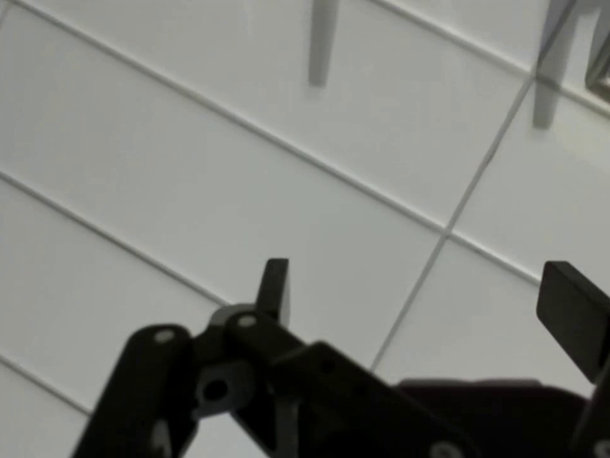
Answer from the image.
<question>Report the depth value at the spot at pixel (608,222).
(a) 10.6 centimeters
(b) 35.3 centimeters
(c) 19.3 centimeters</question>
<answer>(c) 19.3 centimeters</answer>
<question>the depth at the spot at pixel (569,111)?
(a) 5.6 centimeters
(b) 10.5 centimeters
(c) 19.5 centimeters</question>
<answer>(c) 19.5 centimeters</answer>
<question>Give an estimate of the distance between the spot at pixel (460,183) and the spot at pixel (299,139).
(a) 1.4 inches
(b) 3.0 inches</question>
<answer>(b) 3.0 inches</answer>
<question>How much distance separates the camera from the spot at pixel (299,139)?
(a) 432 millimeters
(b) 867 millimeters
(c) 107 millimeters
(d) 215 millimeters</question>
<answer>(d) 215 millimeters</answer>
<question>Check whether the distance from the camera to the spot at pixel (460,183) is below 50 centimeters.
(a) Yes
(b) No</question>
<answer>(a) Yes</answer>
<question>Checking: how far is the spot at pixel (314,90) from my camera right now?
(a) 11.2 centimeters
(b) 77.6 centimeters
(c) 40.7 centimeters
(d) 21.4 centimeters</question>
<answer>(d) 21.4 centimeters</answer>
